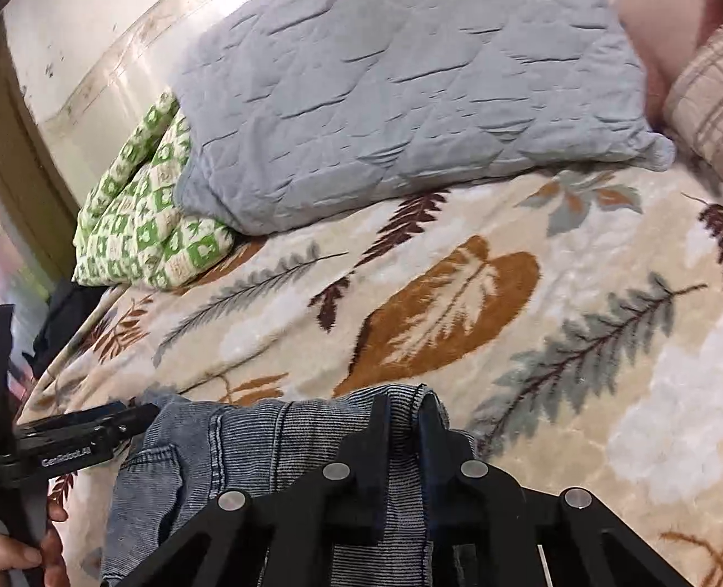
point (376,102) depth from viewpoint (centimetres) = 32.9
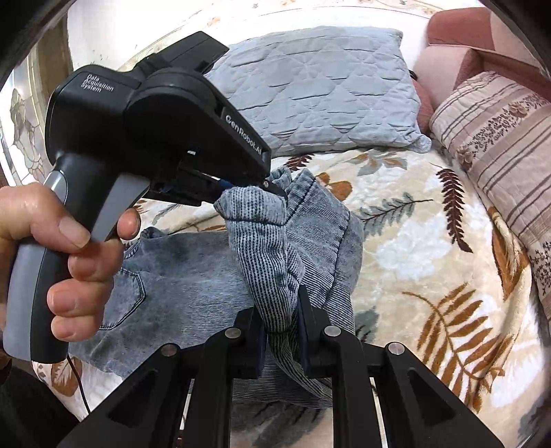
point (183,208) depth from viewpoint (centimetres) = 40.9
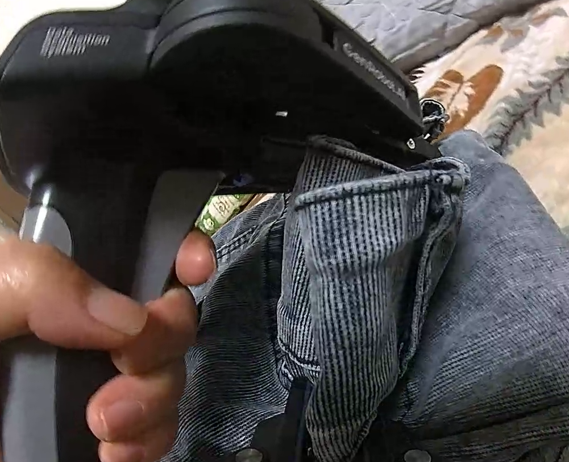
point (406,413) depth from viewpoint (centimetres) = 8.8
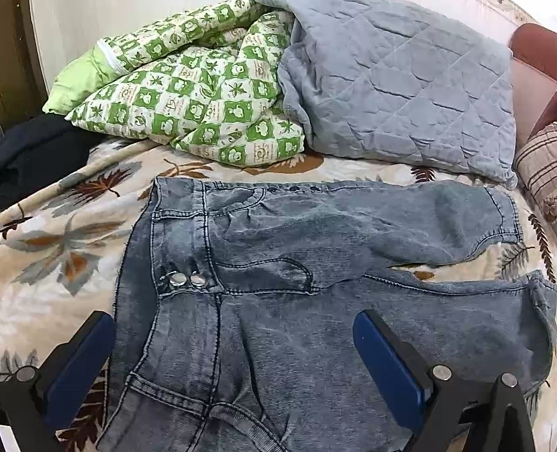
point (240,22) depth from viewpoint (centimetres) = 46.7
